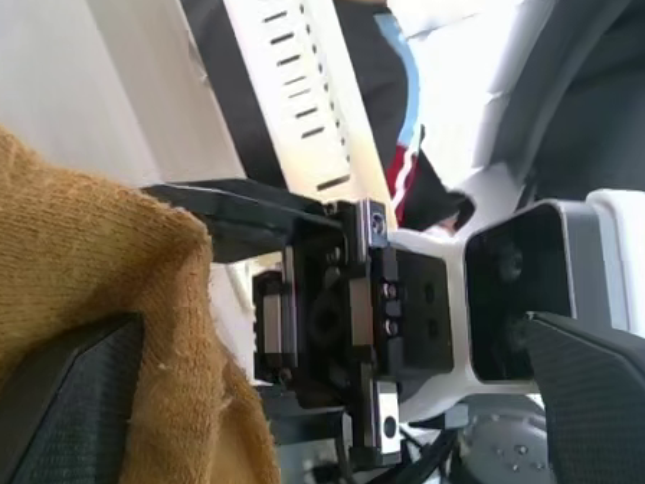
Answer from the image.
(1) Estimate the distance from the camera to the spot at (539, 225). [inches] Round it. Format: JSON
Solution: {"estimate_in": 5}
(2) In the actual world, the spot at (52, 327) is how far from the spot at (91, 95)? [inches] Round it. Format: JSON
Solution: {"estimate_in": 6}
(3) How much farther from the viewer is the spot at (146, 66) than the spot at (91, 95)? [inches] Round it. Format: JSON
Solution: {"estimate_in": 4}
